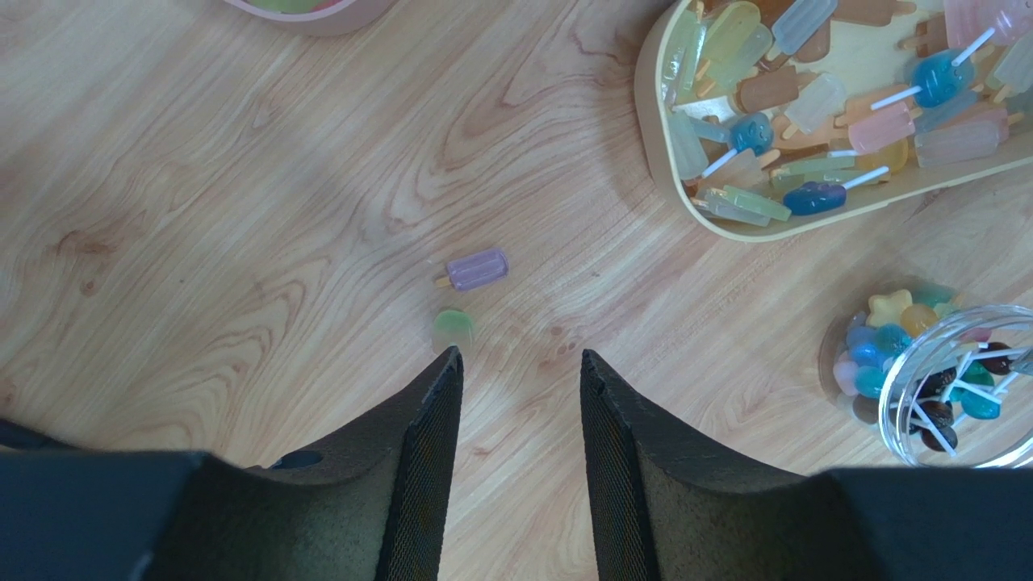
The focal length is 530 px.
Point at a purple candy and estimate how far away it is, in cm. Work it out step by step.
Location: (478, 269)
Opposite edges: (450, 279), (507, 261)
Span in pixels = sqrt((507 - 450)**2 + (279 - 261)**2) = 60 px
Physical span ~ 2.8 cm
Depth = focal length * physical span / span in pixels = 530 * 2.8 / 60 = 24.7 cm
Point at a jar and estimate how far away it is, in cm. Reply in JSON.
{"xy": [934, 353], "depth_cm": 21.8}
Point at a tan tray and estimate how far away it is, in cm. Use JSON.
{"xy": [916, 180], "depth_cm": 22.8}
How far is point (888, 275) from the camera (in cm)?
26.5
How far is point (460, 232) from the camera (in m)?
0.246
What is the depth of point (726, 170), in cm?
22.6
